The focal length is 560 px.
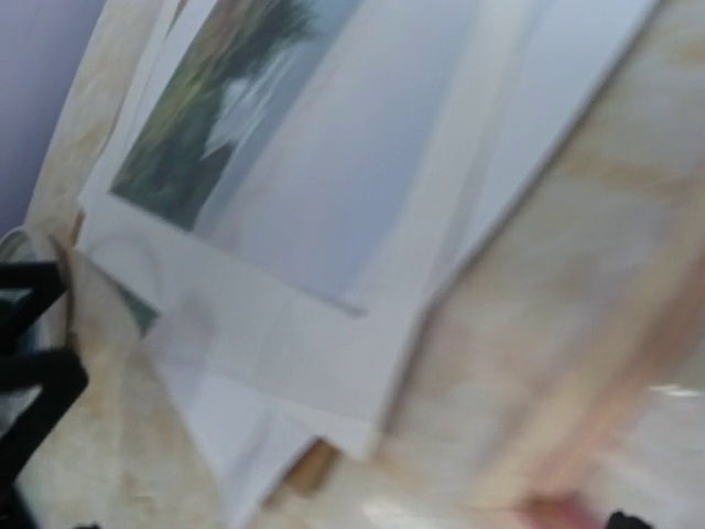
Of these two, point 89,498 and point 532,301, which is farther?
point 89,498

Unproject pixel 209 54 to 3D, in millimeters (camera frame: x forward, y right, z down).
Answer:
(342, -88, -135)

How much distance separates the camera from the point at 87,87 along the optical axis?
46.8 centimetres

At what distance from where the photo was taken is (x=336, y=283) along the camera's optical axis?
241 mm

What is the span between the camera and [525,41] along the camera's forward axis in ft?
0.68

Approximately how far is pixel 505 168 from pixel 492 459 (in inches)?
4.16

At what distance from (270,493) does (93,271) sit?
23.2cm

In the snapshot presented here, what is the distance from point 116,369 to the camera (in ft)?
1.16

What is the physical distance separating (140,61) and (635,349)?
38.7 centimetres

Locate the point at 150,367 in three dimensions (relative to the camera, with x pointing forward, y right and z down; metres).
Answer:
(0.329, -0.120, 0.062)

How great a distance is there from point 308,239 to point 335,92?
7.4 cm

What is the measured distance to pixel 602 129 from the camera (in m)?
0.19

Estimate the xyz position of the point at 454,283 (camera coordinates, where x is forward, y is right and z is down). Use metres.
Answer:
(0.214, 0.041, 0.007)

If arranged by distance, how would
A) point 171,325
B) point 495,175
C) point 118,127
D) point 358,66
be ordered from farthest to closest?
1. point 118,127
2. point 171,325
3. point 358,66
4. point 495,175

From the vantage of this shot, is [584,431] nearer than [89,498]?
Yes

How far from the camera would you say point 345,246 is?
0.24 meters

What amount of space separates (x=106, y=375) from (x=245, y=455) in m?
0.16

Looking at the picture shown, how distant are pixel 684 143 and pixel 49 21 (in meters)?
0.56

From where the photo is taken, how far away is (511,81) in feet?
0.68

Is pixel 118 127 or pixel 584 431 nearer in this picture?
pixel 584 431

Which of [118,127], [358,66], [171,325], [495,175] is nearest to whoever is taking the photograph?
[495,175]

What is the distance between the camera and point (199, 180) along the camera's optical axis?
32.2 cm

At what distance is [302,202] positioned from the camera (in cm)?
26.5
